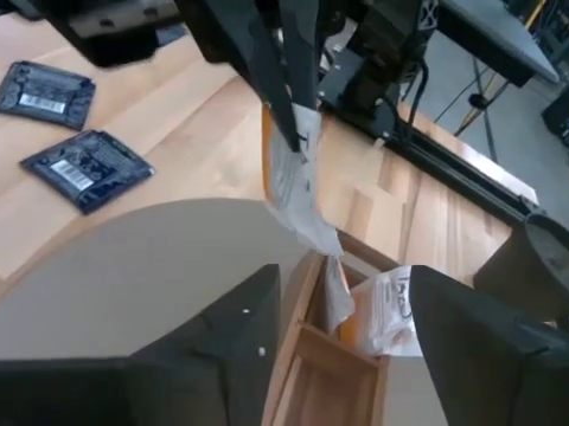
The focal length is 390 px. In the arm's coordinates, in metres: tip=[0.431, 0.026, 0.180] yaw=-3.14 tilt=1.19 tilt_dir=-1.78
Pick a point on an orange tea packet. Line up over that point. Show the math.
Orange tea packet: pixel (291, 178)
Going straight down, the gripper lands: below the image
Error right in the image ≈ -0.011 m
Error up in the image ≈ 0.064 m
Image right, in the arm's axes = (cos(yaw), sin(yaw)) = (cos(-3.14), sin(-3.14)) = (-1.000, -0.002)
Image up, in the arm's axes = (-sin(yaw), cos(yaw)) = (0.002, -1.000)
Move = error right × image right + error up × image up = -0.011 × (-1.000, -0.002) + 0.064 × (0.002, -1.000) = (0.011, -0.064) m
Target = tip + move = (0.431, 0.026) + (0.011, -0.064) = (0.442, -0.038) m
Length of the move = √(0.011² + (-0.064)²) = 0.065 m
Lined up before the move (within 0.02 m)? 0.065 ≥ 0.02, so no
